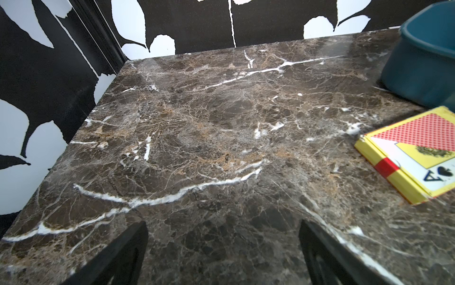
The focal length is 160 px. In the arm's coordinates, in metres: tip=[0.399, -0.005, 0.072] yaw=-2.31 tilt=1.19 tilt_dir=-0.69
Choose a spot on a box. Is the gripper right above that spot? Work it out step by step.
Box: pixel (408, 149)
Going straight down, the gripper lands at: (231, 247)
Offset right in the image ≈ 0.172 m
Offset up in the image ≈ 0.066 m
Image right, in the arm's axes = (cos(yaw), sin(yaw)) = (cos(-2.31), sin(-2.31)) = (-0.674, -0.739)
Image up, in the arm's axes = (-sin(yaw), cos(yaw)) = (0.739, -0.674)
Move = offset right × image right + offset up × image up = 0.172 × (-0.674, -0.739) + 0.066 × (0.739, -0.674) = (-0.067, -0.172) m
New position = tip + move = (0.399, -0.005) + (-0.067, -0.172) = (0.332, -0.177) m
Length of the move = √((-0.067)² + (-0.172)²) = 0.185 m
Lined up (within 0.02 m)? 0.185 ≥ 0.02, so no
